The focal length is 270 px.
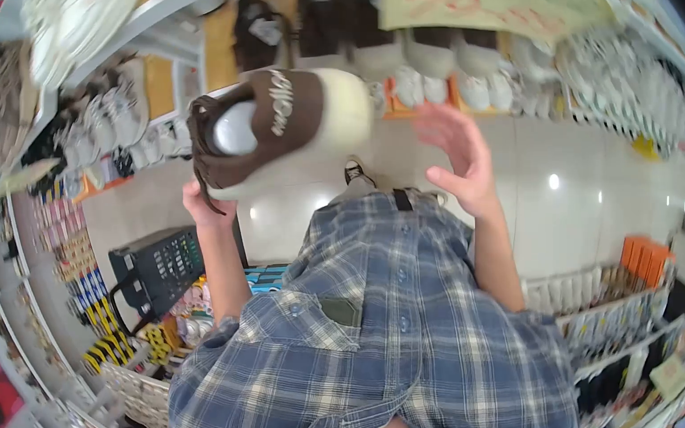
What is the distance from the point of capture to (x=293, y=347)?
0.216 m

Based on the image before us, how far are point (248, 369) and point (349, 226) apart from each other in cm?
26.8

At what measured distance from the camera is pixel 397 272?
0.304 metres

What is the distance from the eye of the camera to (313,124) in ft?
0.638

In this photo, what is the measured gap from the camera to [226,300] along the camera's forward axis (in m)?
0.386

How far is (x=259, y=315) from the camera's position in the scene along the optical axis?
0.836ft

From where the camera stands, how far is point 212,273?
0.384 meters

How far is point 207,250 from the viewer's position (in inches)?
14.75

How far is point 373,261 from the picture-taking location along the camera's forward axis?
30.4 cm

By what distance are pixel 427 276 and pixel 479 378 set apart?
147 mm

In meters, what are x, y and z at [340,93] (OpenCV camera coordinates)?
(-0.001, -0.092, 0.196)

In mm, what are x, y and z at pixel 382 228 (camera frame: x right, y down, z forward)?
(53, 19, 361)

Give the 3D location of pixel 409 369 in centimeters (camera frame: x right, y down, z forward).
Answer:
(5.4, 12.0, 18.4)

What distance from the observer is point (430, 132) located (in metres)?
0.329
